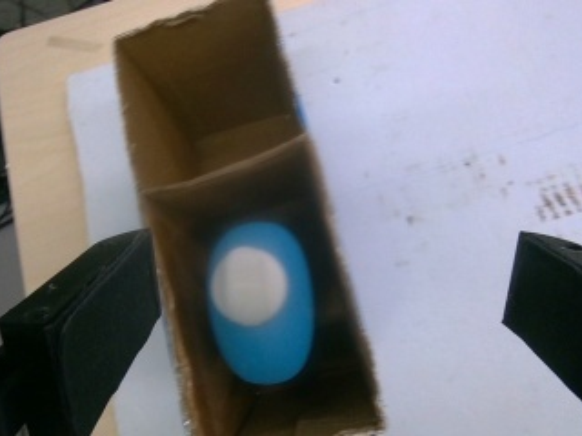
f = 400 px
- 40 cm: is the bottle at (260, 298) farther than that from the camera?
- no
- 50 cm: is the spot at (135, 129) farther than that from the camera?
- no
- 20 cm: is the spot at (417, 109) farther than that from the camera?
- yes
- 60 cm: is the box at (177, 126) farther than that from the camera?
- no
- 10 cm: is the spot at (199, 186) farther than that from the camera?
- yes
- 7 cm: is the spot at (142, 331) farther than that from the camera?
- yes
- Measure how much further back the spot at (95, 142) is relative to the spot at (115, 53). Tell me briefly.
- Around 17.6 cm deeper.
- How far off is the spot at (517, 411) from whoever took this picture? Answer in a sentence.
- The spot at (517, 411) sits about 33.1 cm away.
